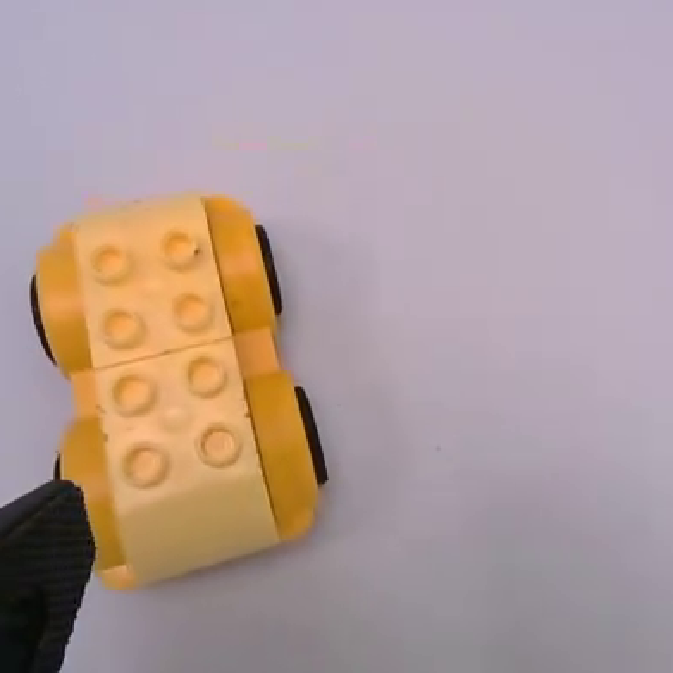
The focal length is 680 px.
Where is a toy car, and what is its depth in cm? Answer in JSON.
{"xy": [246, 262], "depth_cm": 17.3}
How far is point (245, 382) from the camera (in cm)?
16.6
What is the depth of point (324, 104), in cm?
23.2
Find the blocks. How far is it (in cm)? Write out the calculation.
Pixel: (167, 321)
Opposite edges: (123, 205), (215, 563)
Span in pixels = sqrt((215 - 123)^2 + (563 - 205)^2) = 370 px
Actual span ≈ 8.9 cm
Distance from the camera = focal length * actual span / span in pixels = 680 * 8.9 / 370 = 16.4 cm
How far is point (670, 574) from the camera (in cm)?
19.2
